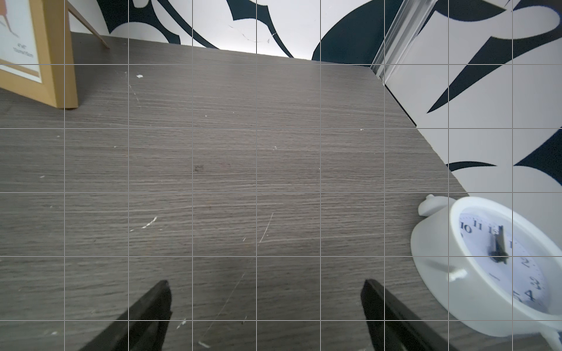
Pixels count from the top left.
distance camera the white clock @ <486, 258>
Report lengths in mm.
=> 142 mm
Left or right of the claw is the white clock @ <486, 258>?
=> Right
